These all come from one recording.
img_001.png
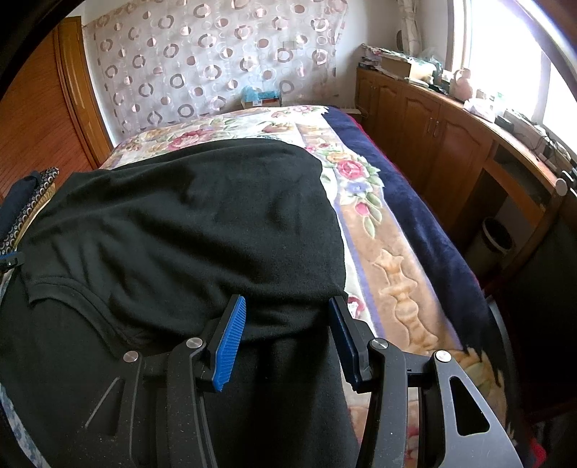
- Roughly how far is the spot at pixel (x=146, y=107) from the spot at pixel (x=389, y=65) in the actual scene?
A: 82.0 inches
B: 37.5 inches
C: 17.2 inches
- A: 82.0 inches
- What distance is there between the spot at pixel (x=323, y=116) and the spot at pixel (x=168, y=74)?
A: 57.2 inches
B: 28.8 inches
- A: 57.2 inches
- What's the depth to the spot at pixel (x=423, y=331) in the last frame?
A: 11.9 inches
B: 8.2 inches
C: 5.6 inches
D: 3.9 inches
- A: 11.9 inches
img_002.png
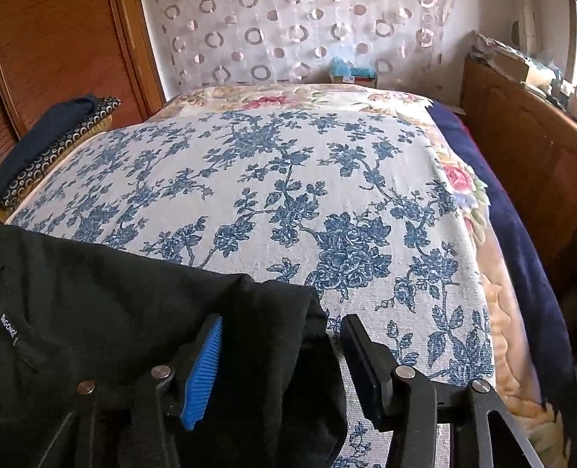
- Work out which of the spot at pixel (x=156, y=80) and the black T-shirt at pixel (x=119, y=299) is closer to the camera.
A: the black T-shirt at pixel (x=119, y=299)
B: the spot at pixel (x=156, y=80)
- A: the black T-shirt at pixel (x=119, y=299)
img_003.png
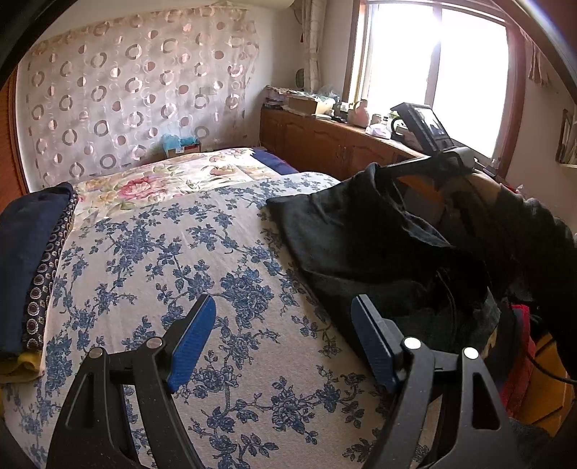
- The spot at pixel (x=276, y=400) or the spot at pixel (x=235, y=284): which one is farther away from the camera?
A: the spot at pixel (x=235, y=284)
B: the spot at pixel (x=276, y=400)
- A: the spot at pixel (x=235, y=284)
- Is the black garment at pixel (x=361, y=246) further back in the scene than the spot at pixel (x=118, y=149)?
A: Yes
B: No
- B: No
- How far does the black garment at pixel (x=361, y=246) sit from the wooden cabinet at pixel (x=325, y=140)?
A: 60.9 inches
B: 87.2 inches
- A: 60.9 inches
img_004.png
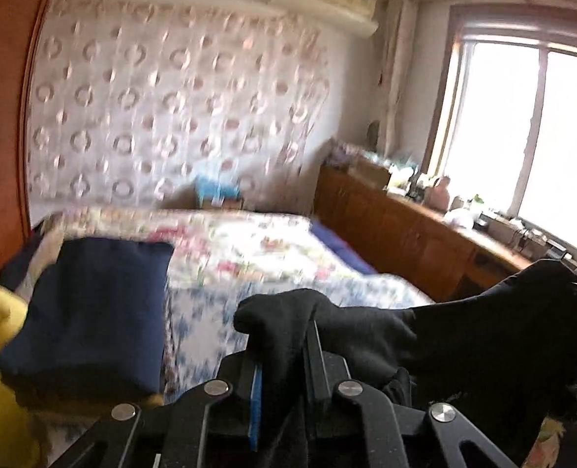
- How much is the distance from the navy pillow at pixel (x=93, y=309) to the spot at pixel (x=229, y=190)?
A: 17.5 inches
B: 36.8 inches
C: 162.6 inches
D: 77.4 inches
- D: 77.4 inches
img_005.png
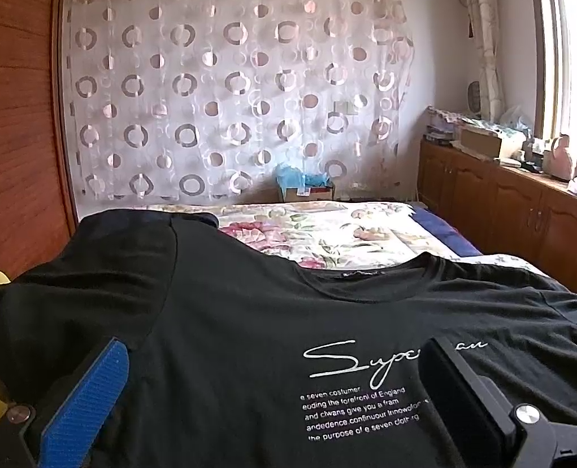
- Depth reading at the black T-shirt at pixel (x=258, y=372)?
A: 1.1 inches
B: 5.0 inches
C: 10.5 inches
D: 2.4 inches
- C: 10.5 inches
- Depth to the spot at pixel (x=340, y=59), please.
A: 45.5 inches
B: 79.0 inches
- B: 79.0 inches
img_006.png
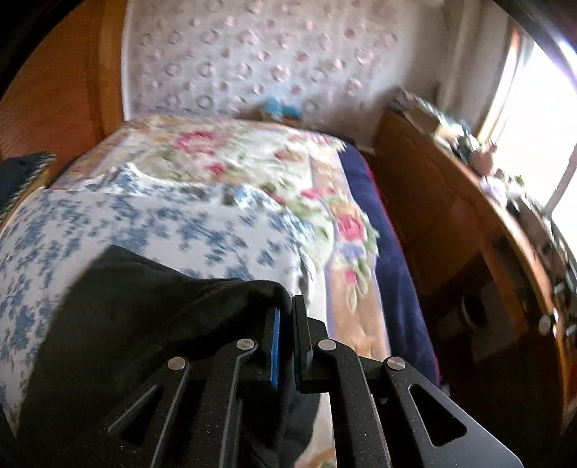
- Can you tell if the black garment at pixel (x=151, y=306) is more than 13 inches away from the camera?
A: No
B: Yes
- A: No
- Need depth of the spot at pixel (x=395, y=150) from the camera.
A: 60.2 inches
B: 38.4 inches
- A: 60.2 inches
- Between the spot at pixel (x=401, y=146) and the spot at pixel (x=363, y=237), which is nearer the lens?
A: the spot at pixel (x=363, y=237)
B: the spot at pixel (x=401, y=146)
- A: the spot at pixel (x=363, y=237)
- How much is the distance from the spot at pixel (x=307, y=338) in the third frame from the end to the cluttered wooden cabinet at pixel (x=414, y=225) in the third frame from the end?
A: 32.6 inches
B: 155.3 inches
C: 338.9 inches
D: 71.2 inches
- D: 71.2 inches
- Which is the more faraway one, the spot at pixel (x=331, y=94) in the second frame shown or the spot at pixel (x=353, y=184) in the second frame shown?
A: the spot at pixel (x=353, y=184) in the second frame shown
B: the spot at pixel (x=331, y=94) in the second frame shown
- B: the spot at pixel (x=331, y=94) in the second frame shown
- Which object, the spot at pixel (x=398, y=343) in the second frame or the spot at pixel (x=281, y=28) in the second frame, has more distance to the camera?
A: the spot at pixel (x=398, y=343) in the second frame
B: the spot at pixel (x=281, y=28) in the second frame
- B: the spot at pixel (x=281, y=28) in the second frame
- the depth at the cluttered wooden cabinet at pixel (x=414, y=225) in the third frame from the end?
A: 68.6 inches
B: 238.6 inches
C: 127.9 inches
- A: 68.6 inches
